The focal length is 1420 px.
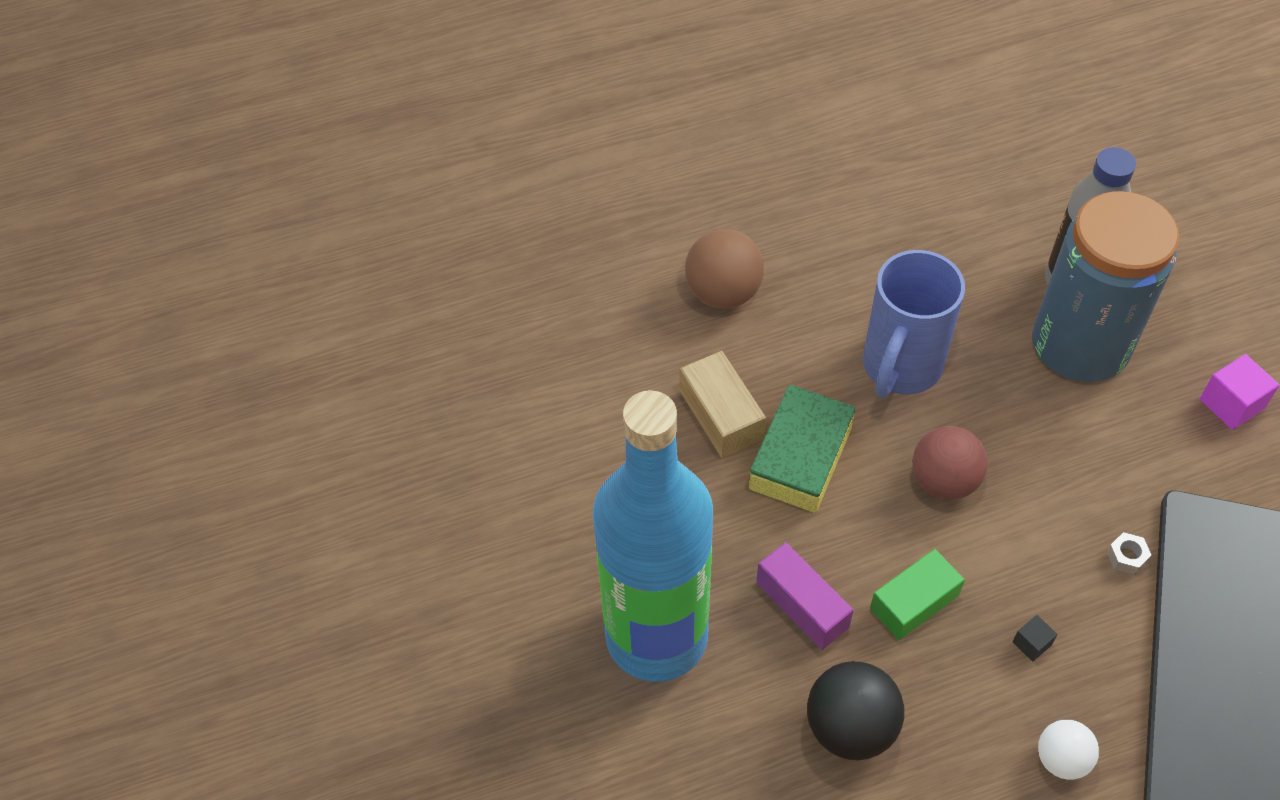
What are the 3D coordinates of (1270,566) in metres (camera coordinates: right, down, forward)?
(0.469, 0.124, 1.055)

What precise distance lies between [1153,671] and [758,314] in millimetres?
424

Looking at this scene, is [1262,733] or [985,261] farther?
[985,261]

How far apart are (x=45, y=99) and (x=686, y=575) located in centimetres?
86.5

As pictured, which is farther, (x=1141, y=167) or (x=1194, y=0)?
(x=1194, y=0)

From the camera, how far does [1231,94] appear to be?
52.69 inches

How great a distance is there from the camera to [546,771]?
0.994 metres

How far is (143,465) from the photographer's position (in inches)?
44.87

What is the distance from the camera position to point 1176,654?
101.9 cm

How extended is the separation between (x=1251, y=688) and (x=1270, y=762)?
0.054m

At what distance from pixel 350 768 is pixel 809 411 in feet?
1.431

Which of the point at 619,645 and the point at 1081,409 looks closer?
the point at 619,645

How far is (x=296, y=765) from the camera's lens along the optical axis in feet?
3.282

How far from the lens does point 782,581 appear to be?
1034 millimetres

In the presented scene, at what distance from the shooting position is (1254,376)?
1119mm

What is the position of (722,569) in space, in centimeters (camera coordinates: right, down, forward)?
(6.3, 12.9, 107.7)

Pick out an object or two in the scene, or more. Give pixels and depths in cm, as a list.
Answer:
- ball (1068, 749): 95.5 cm
- cube (1239, 391): 111.2 cm

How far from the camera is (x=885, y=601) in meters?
1.029
